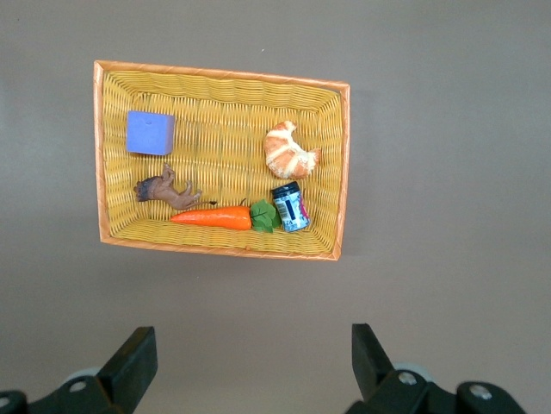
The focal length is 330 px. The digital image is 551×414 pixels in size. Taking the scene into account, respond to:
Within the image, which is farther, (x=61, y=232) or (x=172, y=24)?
(x=61, y=232)

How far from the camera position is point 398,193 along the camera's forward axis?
601 millimetres

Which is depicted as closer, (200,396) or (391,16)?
(391,16)

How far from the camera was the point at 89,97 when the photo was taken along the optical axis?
22.26 inches

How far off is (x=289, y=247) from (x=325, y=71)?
1.008 feet

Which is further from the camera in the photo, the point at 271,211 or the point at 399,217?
the point at 399,217

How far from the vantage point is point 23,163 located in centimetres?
57.6

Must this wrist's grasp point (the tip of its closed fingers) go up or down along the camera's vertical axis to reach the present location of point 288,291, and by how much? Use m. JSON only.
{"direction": "down", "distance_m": 0.093}

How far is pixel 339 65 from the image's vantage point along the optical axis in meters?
0.57

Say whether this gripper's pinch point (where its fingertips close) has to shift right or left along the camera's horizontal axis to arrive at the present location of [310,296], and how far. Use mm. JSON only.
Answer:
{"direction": "right", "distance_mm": 72}

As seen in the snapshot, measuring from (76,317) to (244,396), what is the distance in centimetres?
35.1

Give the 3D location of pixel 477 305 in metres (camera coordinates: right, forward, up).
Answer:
(0.383, 0.633, -0.186)

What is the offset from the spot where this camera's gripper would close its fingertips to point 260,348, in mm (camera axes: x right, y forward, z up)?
(-22, 467, -205)

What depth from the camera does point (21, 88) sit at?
561 mm

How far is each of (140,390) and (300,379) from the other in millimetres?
580

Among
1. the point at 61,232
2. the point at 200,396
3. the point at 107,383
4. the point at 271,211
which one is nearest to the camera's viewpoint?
the point at 107,383

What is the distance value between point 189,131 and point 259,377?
1.561 ft

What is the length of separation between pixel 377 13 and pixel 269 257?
0.45 meters

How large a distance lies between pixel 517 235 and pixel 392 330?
0.29 m

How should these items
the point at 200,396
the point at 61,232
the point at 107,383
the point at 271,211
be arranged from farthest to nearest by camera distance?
the point at 200,396, the point at 61,232, the point at 271,211, the point at 107,383

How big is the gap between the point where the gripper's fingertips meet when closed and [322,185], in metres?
0.44

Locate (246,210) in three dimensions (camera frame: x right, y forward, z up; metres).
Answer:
(-0.052, 0.567, -0.003)

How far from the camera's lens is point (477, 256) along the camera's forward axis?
2.035ft

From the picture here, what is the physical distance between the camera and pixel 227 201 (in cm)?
59.1

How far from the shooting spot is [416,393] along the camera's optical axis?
97 millimetres

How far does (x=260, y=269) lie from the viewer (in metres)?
0.61

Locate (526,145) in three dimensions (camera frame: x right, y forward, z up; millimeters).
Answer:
(450, 596, 114)
